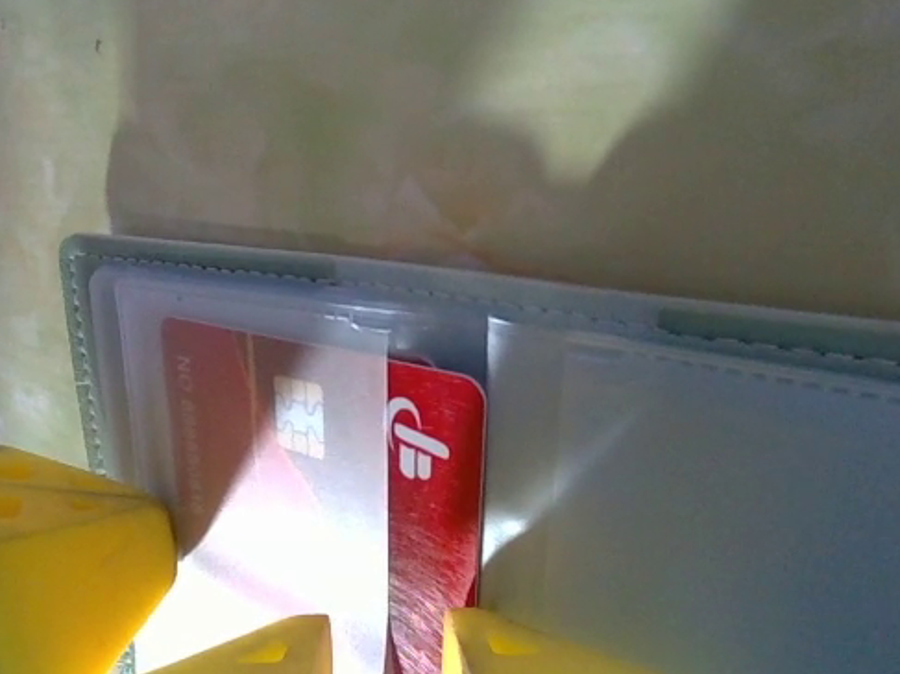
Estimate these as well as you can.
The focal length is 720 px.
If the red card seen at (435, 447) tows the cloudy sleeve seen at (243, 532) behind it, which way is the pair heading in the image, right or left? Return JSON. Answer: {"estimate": "right"}
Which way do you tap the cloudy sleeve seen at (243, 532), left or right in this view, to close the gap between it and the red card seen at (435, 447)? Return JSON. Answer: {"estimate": "right"}
